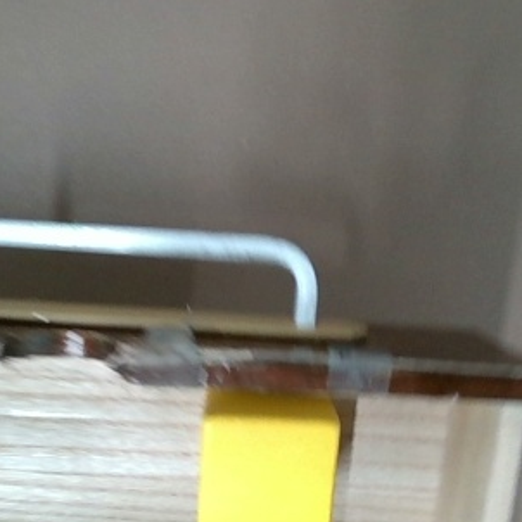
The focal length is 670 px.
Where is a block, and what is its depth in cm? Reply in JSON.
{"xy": [268, 465], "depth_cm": 28.1}
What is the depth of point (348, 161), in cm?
38.7
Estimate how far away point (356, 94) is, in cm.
37.8
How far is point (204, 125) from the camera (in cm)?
38.2
